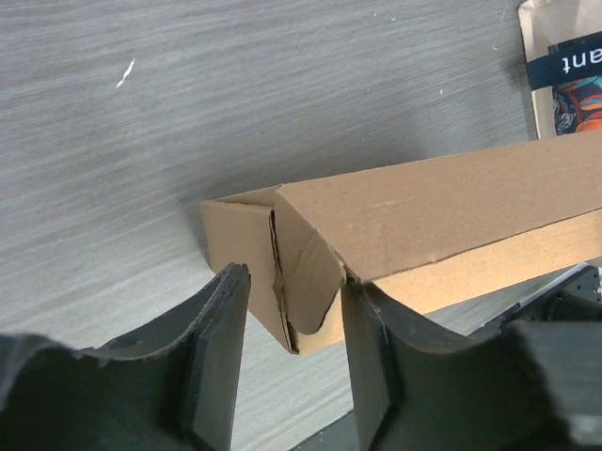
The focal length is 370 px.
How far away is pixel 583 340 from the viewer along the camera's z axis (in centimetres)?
3.4

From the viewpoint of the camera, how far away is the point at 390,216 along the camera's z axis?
0.16 m

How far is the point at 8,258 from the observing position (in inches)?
10.20

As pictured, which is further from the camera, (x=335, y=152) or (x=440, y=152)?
(x=440, y=152)

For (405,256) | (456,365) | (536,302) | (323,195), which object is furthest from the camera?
(536,302)

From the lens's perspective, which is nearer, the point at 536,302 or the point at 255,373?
the point at 255,373

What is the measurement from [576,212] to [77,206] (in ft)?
1.02

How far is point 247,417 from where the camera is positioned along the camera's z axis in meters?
0.35

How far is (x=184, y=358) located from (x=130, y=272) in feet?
0.84

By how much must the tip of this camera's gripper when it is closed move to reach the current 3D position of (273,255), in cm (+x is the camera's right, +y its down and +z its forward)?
(-1.0, -0.6, 2.1)

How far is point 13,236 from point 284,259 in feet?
0.71

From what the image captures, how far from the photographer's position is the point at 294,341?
16.5 cm

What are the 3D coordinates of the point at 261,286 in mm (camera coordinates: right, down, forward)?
(-20, 30, 189)

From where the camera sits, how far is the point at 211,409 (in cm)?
8.0

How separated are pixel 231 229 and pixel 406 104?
0.25 meters

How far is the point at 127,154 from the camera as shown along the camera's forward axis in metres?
0.28

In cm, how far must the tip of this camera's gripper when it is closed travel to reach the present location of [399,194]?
6.2

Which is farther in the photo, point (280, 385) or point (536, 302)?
point (536, 302)

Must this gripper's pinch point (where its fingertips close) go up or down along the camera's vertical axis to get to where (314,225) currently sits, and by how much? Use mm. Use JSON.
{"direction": "up", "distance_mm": 19}

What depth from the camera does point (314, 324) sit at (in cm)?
15.1

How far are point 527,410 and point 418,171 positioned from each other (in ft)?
0.55

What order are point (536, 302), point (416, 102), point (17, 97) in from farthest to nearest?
point (536, 302)
point (416, 102)
point (17, 97)

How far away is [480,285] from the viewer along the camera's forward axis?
170 mm

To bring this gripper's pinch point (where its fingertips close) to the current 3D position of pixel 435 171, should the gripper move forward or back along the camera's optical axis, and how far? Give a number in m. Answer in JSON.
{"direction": "forward", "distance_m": 0.041}

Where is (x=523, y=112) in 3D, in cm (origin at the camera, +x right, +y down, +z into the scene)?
(27.3, -14.2, 45.1)

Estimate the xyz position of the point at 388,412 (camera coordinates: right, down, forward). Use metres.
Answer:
(0.016, 0.034, 0.068)

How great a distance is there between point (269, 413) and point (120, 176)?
0.26m
